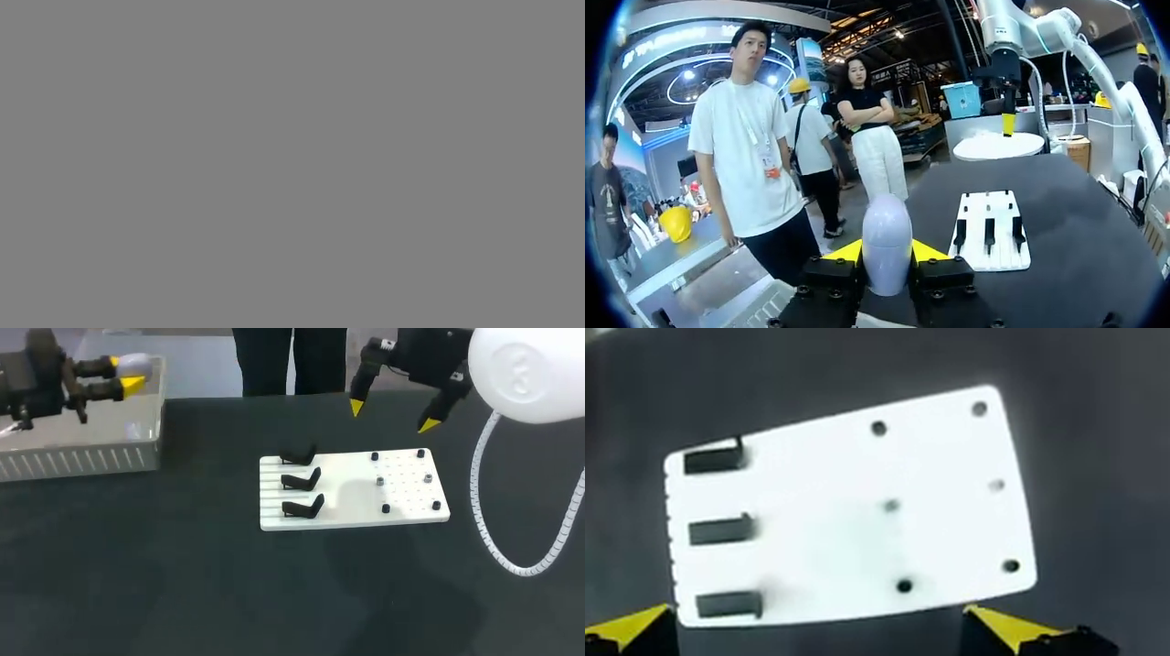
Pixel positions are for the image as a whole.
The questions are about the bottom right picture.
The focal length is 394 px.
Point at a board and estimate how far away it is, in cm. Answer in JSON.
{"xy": [859, 508], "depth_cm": 29.4}
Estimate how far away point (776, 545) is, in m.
0.30
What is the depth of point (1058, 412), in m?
0.27
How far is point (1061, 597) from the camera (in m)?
0.25
